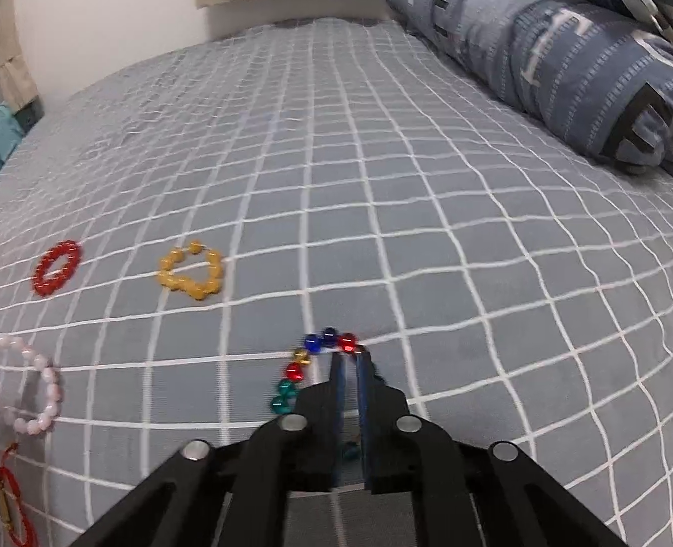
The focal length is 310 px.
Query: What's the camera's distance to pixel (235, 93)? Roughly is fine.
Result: 49 cm
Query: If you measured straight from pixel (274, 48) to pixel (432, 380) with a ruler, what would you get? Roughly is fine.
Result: 84 cm
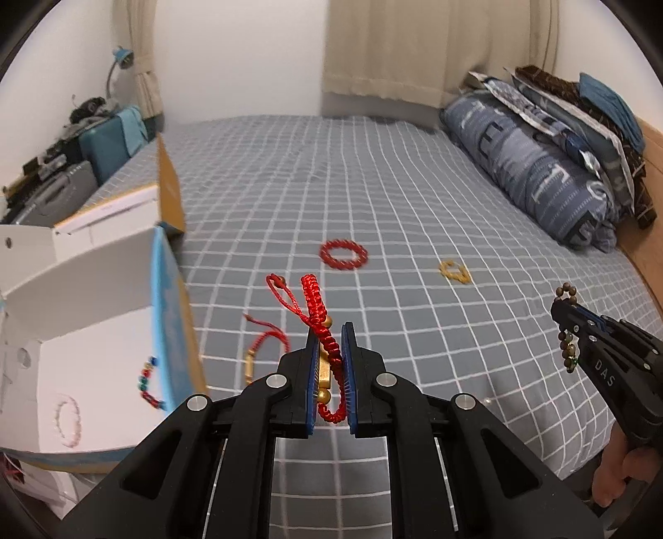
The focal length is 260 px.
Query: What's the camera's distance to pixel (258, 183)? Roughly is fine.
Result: 62 cm
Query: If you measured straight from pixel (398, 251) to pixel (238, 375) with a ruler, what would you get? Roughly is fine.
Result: 32 cm
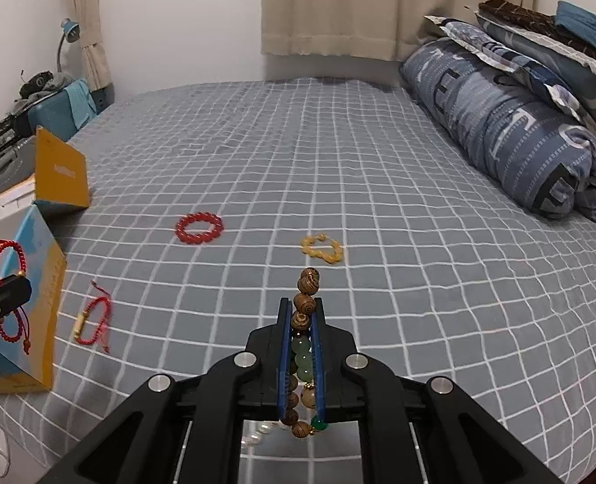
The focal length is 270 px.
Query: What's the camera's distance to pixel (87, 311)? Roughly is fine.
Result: 27 cm
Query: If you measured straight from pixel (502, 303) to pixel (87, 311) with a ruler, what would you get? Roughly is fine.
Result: 54 cm
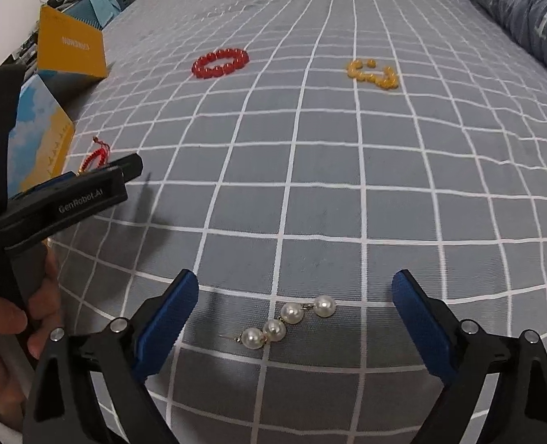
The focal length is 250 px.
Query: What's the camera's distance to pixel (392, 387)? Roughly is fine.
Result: 10 cm
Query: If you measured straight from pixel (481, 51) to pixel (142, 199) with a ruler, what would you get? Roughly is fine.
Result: 51 cm
